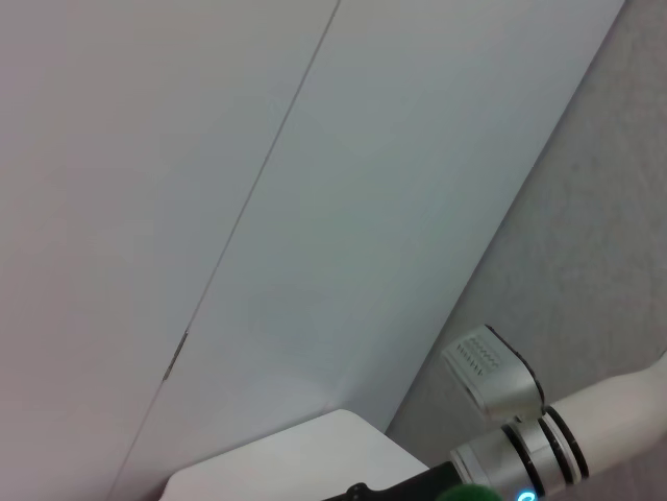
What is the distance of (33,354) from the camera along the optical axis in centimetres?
38.7

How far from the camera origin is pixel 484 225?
1077 millimetres

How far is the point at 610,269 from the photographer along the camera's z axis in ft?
3.590

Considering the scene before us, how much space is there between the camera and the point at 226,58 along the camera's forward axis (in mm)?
395

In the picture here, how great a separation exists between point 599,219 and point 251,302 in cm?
76.8

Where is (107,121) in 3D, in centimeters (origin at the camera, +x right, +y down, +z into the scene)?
(-11.8, -7.1, 34.6)

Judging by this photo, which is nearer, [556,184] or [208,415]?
[208,415]

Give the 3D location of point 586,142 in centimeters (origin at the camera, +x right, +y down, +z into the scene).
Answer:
(45.3, -19.3, 111.7)

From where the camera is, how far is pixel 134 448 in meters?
0.530

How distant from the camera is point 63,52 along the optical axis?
1.001ft

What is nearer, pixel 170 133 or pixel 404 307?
pixel 170 133

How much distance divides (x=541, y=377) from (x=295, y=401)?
0.562 m

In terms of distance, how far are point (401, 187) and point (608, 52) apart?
0.624m

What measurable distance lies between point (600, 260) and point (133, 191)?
3.042 feet

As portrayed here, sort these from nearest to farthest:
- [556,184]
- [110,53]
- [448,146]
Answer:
[110,53]
[448,146]
[556,184]

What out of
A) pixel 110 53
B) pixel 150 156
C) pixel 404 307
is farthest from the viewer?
pixel 404 307

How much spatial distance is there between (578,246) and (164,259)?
34.45 inches

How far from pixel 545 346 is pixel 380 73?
0.751 metres

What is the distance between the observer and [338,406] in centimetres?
91.6

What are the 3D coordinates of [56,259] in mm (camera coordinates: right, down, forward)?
(-154, 3, 365)

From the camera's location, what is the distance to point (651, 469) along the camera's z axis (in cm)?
105.2

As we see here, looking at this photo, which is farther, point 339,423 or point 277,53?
point 339,423

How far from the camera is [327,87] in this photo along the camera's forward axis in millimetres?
498
